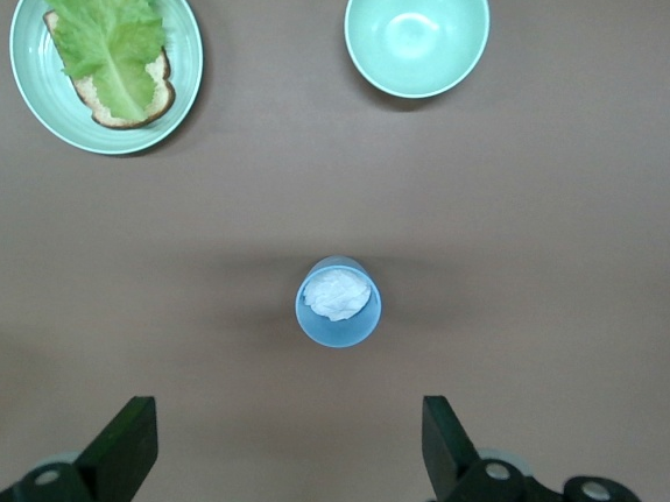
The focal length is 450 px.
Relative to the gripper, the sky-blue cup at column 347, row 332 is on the right.
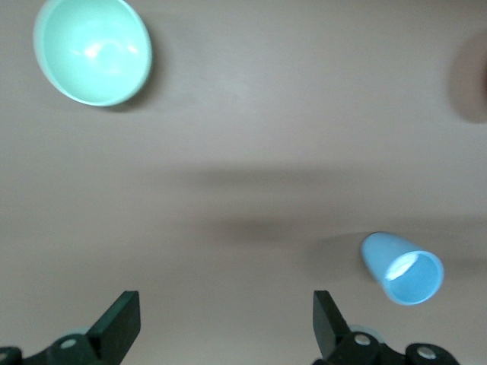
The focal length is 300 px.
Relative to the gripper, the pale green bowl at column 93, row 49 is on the left.
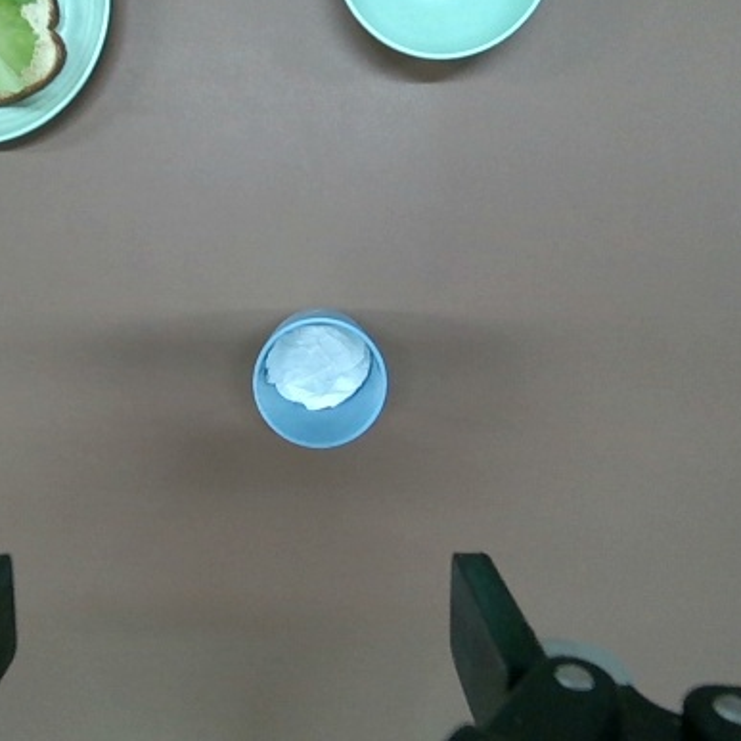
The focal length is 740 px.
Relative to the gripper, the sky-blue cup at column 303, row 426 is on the right.
